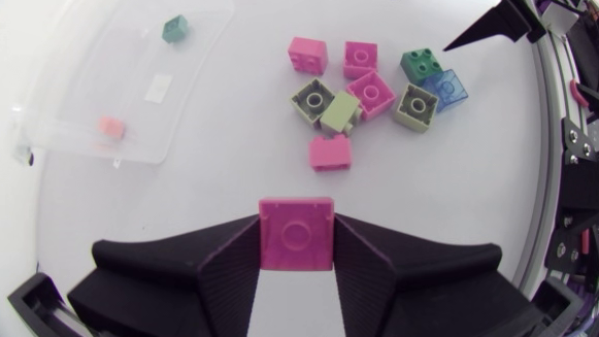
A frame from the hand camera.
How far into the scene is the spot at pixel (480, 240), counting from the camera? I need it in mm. Approximately 164 millimetres.
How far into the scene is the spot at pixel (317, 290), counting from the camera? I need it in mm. Approximately 185 millimetres.
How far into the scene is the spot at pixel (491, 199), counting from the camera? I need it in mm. Approximately 167 millimetres.
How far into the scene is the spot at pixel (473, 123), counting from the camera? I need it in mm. Approximately 181 millimetres.
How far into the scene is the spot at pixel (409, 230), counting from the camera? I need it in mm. Approximately 179 millimetres.
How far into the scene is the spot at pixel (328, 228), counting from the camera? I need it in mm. Approximately 92 millimetres.
